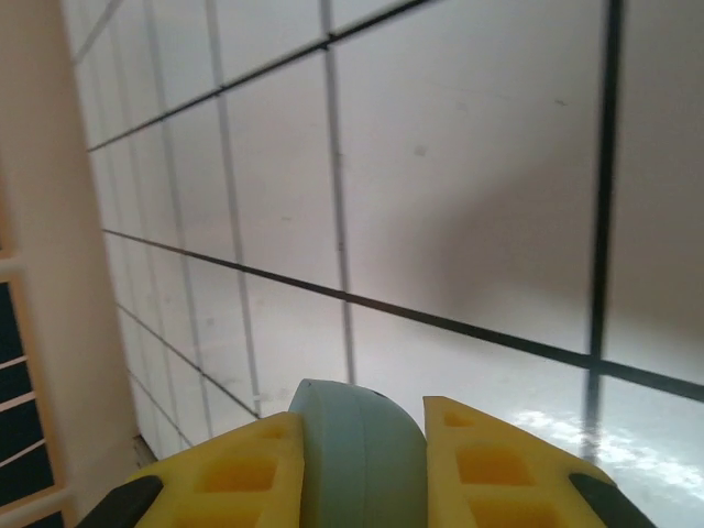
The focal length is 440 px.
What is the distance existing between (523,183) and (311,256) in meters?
0.107

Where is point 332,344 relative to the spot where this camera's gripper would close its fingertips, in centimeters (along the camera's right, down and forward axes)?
(-1.1, 0.0, 10.6)

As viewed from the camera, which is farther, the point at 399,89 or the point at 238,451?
the point at 399,89

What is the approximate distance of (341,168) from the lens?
17.1 cm

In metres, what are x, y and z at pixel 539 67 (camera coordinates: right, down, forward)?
(0.046, -0.049, 0.106)

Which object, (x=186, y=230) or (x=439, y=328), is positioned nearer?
(x=439, y=328)

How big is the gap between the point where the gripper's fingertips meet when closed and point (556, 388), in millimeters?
60

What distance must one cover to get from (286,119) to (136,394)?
54.5cm

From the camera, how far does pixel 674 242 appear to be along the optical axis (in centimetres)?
9.1

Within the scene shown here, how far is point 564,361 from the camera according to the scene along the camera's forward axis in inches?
4.53

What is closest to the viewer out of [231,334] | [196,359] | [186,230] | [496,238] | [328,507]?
[328,507]

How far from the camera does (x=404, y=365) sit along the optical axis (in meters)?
0.164

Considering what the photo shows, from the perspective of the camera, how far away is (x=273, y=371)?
252 millimetres

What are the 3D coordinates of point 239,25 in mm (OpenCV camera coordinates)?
(-55, -119, 211)

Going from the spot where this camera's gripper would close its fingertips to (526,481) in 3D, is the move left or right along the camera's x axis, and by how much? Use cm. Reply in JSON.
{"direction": "right", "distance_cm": 2.3}

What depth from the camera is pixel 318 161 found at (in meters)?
0.182

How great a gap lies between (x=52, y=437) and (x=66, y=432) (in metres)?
0.017

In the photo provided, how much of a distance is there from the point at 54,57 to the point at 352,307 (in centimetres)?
63.1

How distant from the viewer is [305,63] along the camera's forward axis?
6.95 inches

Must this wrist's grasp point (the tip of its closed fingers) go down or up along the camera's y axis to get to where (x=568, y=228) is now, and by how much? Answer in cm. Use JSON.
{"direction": "up", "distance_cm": 4.4}

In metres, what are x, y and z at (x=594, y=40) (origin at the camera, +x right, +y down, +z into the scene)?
(0.054, -0.051, 0.096)

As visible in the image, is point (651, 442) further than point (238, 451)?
Yes

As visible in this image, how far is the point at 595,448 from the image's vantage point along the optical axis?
4.43 inches

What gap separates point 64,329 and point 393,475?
0.689 meters

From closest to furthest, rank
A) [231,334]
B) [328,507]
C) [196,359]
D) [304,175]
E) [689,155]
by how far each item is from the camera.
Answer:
[328,507] → [689,155] → [304,175] → [231,334] → [196,359]

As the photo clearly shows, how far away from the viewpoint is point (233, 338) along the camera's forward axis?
0.289m

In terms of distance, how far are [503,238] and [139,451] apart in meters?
0.718
